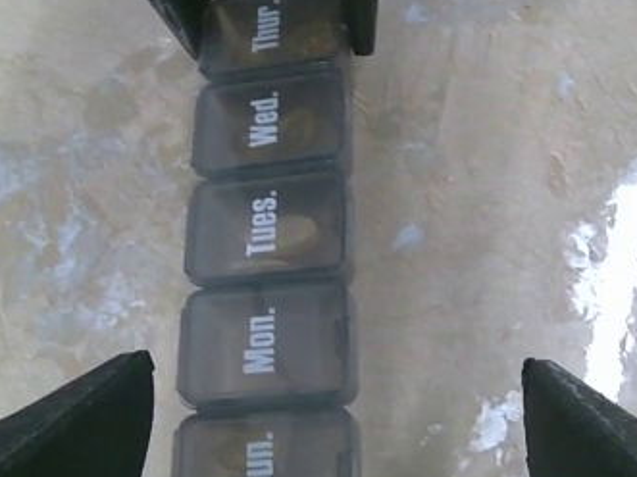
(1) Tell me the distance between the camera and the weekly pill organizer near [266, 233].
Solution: 17.6 cm
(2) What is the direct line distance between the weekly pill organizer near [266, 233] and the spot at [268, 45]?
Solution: 5.4 cm
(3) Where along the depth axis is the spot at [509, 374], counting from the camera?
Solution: 20.9 cm
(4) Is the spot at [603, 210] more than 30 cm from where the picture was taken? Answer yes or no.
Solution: No
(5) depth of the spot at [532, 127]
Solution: 23.0 cm
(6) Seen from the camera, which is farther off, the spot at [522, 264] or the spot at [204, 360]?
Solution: The spot at [522, 264]
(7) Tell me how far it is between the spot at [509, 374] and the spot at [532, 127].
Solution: 7.7 cm
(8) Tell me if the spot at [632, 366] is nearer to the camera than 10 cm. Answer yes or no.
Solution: No
